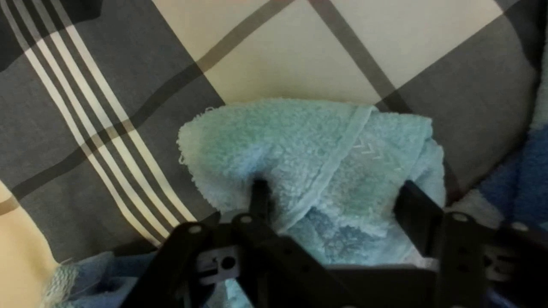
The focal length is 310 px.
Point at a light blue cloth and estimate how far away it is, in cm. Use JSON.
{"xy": [316, 158], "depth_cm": 15.0}
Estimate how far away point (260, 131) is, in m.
0.153
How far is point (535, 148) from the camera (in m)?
0.177
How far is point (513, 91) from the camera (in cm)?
18.0
